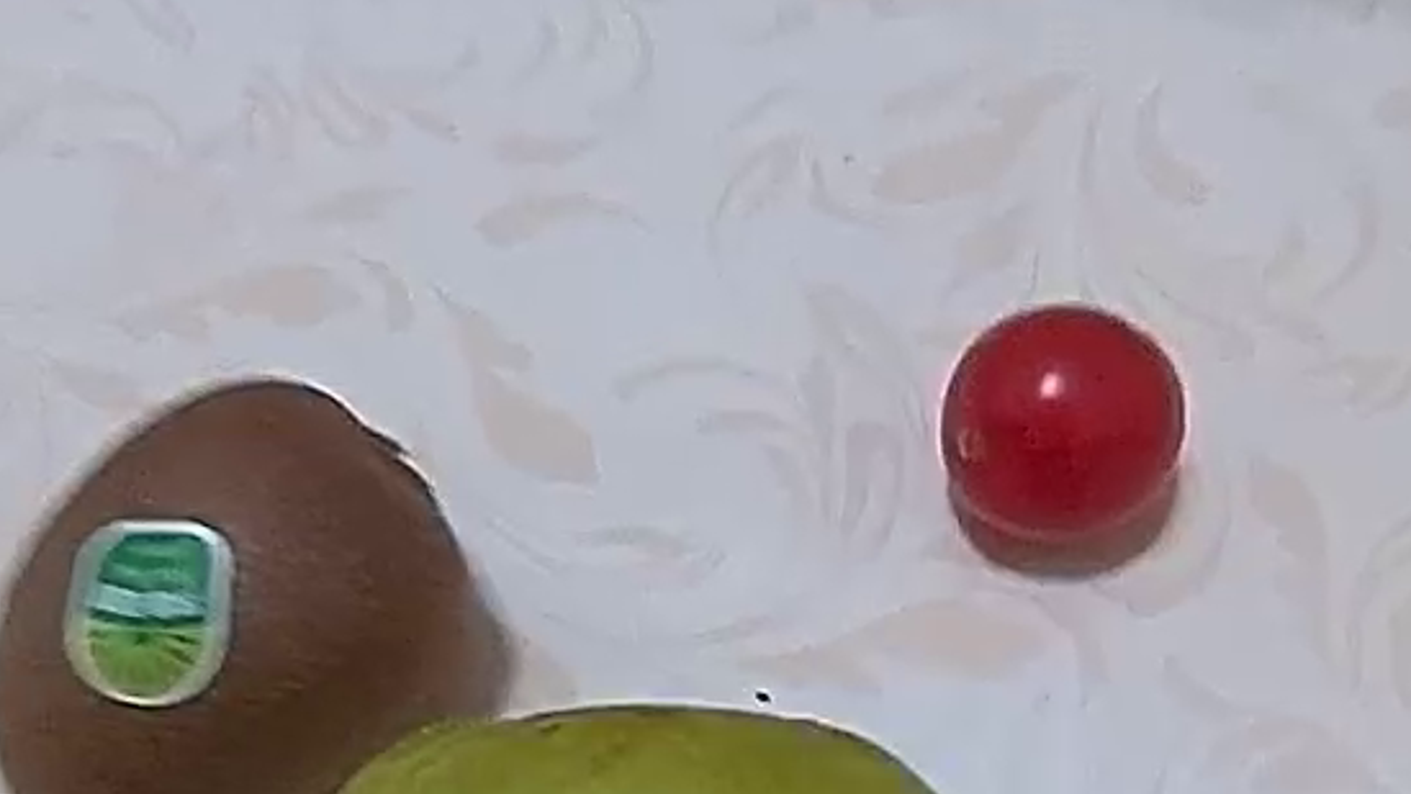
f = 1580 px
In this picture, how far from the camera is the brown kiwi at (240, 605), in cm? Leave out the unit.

16.8

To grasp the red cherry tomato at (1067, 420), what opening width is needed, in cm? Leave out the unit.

3.1

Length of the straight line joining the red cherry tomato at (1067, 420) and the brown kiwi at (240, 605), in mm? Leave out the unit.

101

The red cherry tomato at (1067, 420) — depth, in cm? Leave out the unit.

19.0

